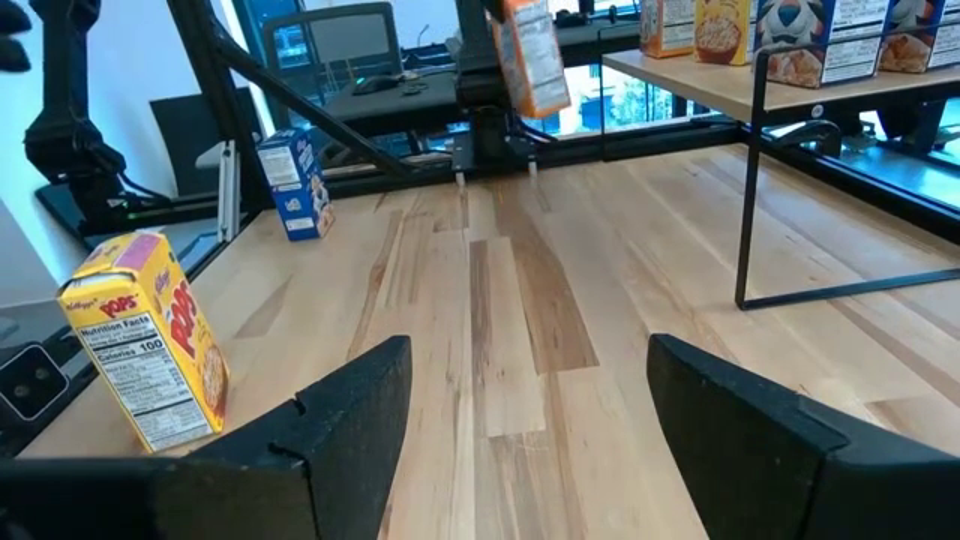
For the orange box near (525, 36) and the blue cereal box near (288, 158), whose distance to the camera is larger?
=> That would be the blue cereal box.
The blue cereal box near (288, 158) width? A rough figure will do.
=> Something like 6 cm.
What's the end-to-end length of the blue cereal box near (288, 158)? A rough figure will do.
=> Roughly 13 cm.
